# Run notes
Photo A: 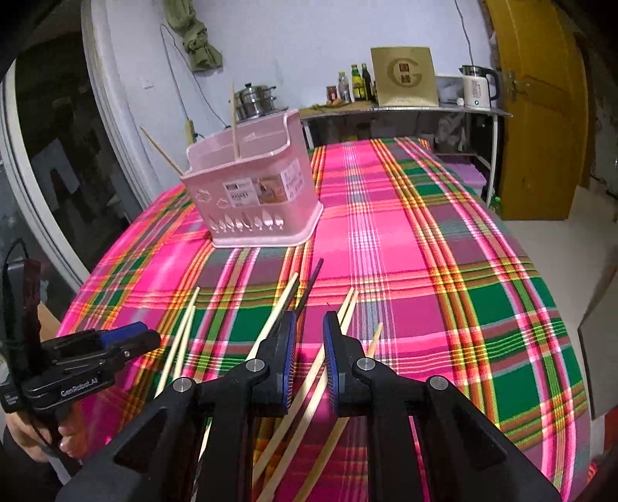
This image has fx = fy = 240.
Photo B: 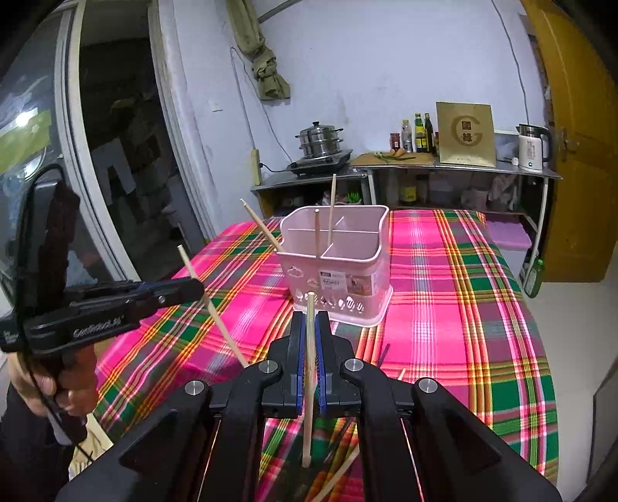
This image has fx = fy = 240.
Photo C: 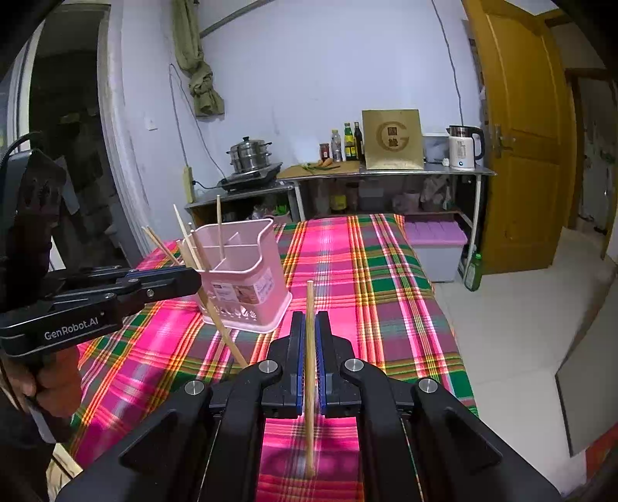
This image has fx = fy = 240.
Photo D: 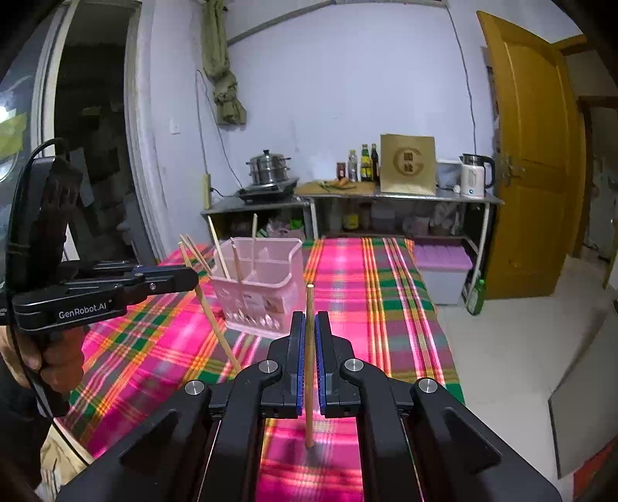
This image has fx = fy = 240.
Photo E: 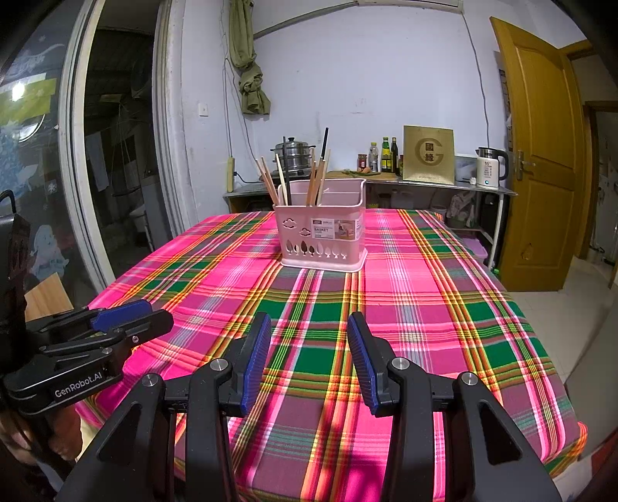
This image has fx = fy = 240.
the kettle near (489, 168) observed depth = 94 cm
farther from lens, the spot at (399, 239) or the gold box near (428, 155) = The gold box near (428, 155)
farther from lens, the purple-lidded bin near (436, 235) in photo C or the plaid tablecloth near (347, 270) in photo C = The purple-lidded bin
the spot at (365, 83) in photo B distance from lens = 119 cm
